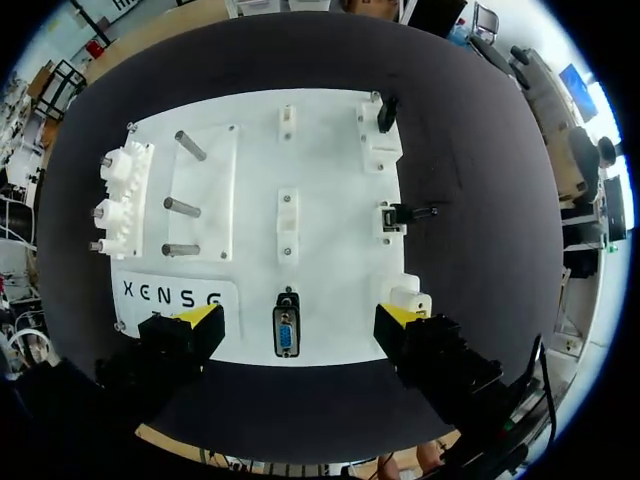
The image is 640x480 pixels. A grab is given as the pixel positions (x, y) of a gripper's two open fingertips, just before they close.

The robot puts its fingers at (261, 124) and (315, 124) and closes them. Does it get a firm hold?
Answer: Yes

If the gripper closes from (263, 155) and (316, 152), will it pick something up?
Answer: No

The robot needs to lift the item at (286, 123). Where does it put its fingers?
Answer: [[268, 123], [308, 122]]

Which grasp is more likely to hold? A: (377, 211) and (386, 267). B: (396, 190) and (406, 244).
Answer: B

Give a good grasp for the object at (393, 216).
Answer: [[404, 256], [405, 177]]

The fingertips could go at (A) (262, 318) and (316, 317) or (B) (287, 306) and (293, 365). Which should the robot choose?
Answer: A

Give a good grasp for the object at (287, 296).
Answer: [[263, 316], [315, 317]]

